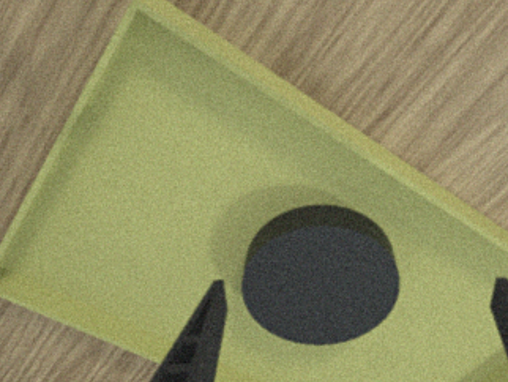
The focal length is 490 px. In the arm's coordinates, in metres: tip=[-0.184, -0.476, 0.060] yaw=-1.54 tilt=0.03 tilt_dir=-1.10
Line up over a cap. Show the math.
Cap: pixel (321, 275)
Going straight down, the gripper lands at: (346, 193)
Offset right in the image ≈ -0.010 m
Offset up in the image ≈ -0.026 m
Image right, in the arm's axes = (cos(yaw), sin(yaw)) = (cos(-1.54), sin(-1.54)) = (0.031, -1.000)
Image up, in the arm's axes = (-sin(yaw), cos(yaw)) = (1.000, 0.031)
Move = offset right · image right + offset up · image up = -0.010 · (0.031, -1.000) + (-0.026) · (1.000, 0.031) = (-0.026, 0.009) m
New position = tip + move = (-0.184, -0.476) + (-0.026, 0.009) = (-0.210, -0.467) m
Distance to move = √((-0.026)² + 0.009²) = 0.028 m
Already lined up (within 0.02 m)? 0.028 ≥ 0.02, so no
